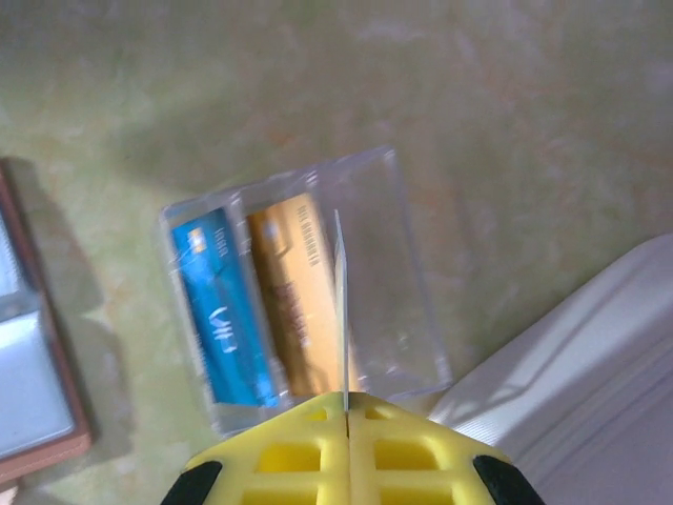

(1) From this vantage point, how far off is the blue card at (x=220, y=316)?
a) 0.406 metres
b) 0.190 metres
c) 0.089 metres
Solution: b) 0.190 metres
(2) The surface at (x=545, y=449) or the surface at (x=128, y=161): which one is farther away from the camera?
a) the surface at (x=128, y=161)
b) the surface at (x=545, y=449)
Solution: a) the surface at (x=128, y=161)
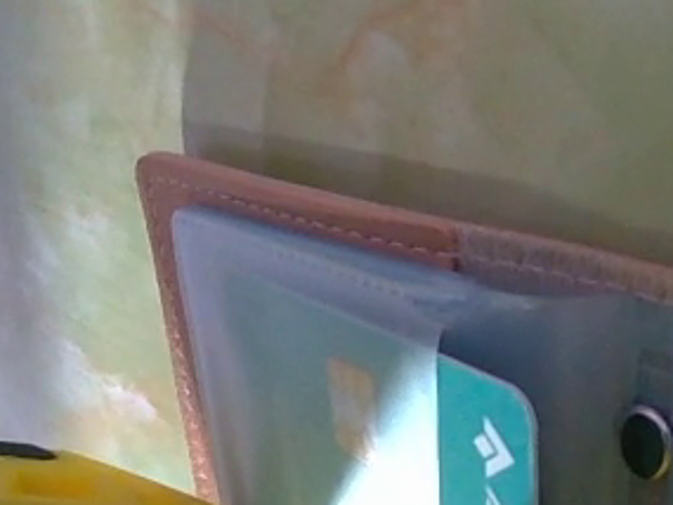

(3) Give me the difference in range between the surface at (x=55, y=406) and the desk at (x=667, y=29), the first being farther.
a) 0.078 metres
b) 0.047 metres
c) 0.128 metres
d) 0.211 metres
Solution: c) 0.128 metres
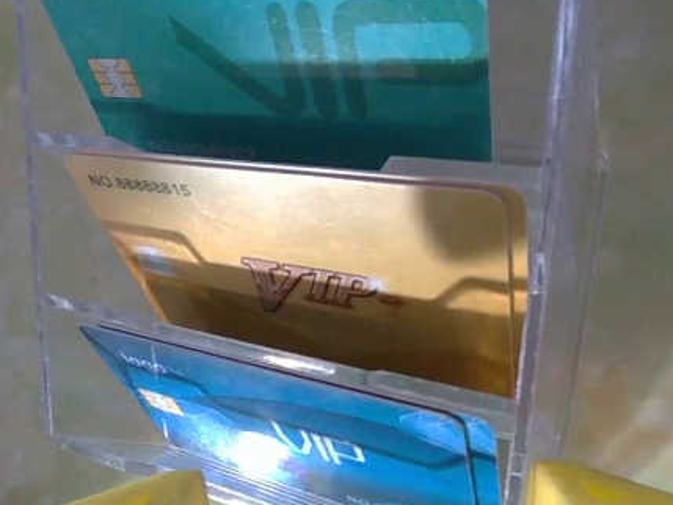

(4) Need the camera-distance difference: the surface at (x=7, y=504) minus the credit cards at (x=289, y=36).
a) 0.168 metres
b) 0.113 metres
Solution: b) 0.113 metres
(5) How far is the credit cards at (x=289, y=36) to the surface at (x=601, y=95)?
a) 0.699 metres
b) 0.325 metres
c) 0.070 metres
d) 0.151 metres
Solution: c) 0.070 metres
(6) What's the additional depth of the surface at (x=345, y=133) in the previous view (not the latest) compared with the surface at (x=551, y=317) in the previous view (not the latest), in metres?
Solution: 0.028 metres
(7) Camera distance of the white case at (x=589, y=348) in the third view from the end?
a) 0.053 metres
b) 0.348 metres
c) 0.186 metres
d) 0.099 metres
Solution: c) 0.186 metres
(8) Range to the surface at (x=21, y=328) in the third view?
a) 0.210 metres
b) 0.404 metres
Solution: a) 0.210 metres
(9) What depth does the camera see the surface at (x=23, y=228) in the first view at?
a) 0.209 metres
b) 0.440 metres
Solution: a) 0.209 metres
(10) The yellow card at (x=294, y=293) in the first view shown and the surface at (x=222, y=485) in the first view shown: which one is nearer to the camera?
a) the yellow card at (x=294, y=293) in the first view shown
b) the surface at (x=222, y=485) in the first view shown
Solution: b) the surface at (x=222, y=485) in the first view shown
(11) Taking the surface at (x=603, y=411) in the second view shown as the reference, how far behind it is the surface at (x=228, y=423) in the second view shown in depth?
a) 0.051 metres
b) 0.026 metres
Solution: a) 0.051 metres
